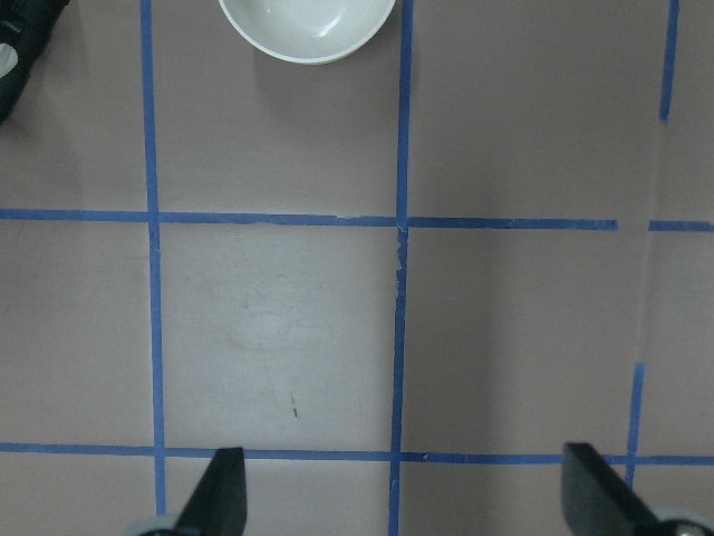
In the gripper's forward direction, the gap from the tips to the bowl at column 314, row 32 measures 13.4 in.
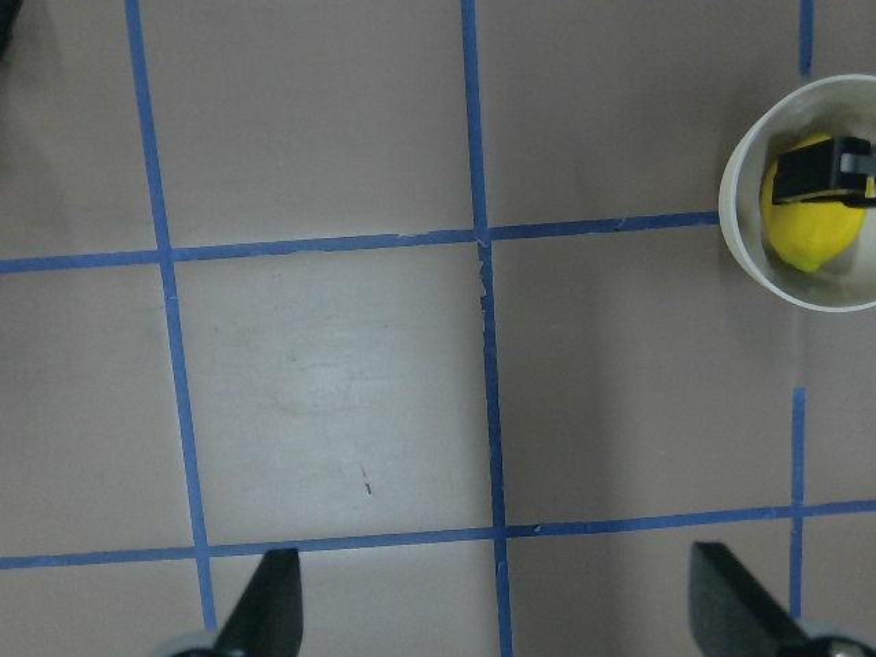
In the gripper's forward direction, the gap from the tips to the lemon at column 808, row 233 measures 10.9 in.
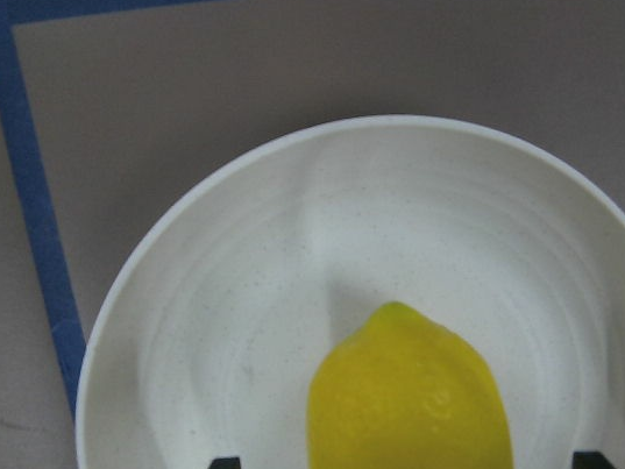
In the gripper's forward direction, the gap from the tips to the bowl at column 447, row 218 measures 1.3 in.
